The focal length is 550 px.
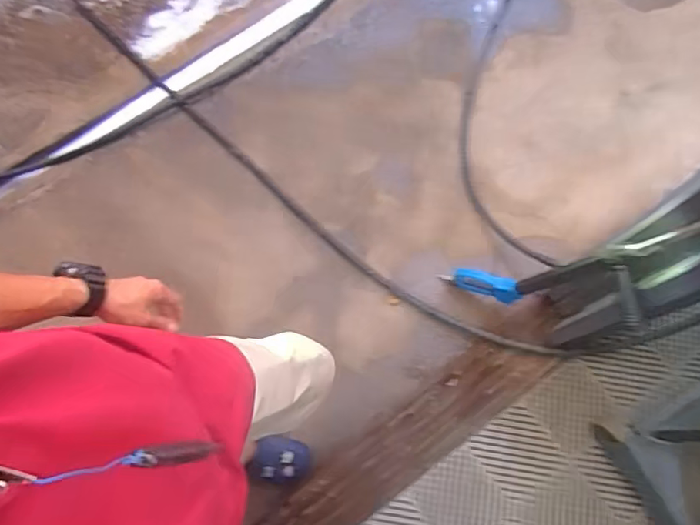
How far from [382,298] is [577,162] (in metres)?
0.73

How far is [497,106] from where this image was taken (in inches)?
67.74

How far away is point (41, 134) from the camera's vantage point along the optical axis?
5.492ft

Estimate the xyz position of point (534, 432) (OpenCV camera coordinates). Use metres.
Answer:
(0.478, 0.440, 1.420)

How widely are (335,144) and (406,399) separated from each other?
78.5cm

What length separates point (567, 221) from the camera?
158.3cm

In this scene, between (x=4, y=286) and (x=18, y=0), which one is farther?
(x=18, y=0)

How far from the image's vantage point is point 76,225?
1.61 m

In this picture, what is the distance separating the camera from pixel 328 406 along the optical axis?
4.769ft

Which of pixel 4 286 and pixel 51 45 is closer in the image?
pixel 4 286

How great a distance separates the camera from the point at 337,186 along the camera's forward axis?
1645mm

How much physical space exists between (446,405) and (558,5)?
4.494 ft

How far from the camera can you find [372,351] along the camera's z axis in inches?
58.78

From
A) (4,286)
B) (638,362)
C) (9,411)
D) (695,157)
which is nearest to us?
(9,411)

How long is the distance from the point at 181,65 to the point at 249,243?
2.046ft

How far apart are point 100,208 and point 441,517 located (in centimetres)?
128.1

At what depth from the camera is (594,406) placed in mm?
1445

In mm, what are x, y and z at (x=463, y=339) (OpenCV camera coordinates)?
(311, 209, 1494)

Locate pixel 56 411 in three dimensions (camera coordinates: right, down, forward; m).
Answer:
(-0.171, 0.087, 0.321)

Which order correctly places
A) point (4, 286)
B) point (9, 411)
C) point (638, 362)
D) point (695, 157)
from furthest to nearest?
point (695, 157) → point (638, 362) → point (4, 286) → point (9, 411)

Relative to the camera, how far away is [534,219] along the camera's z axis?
5.263 ft

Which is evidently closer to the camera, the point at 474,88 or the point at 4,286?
the point at 4,286

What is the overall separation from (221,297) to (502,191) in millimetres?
887
